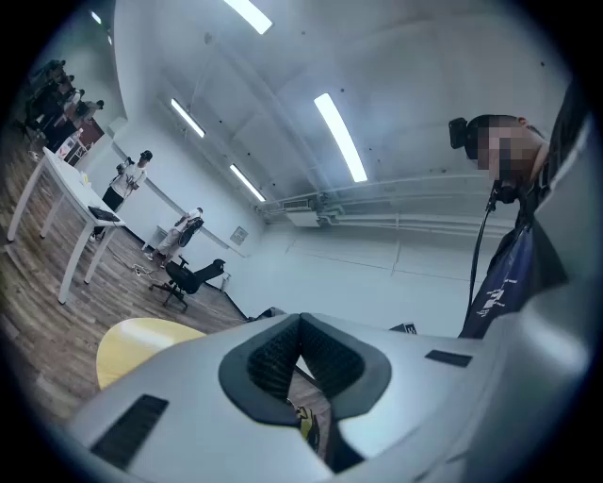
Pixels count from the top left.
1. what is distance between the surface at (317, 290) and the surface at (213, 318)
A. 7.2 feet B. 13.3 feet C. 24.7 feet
A
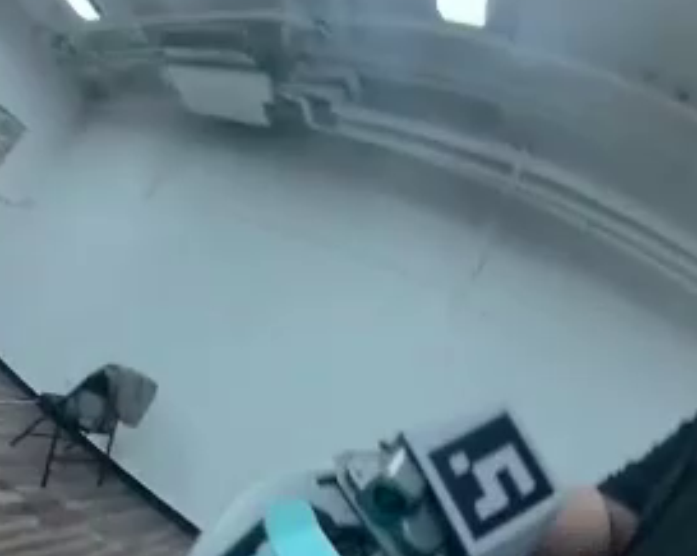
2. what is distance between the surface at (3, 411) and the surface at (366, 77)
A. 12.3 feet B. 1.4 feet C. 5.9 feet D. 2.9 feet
A
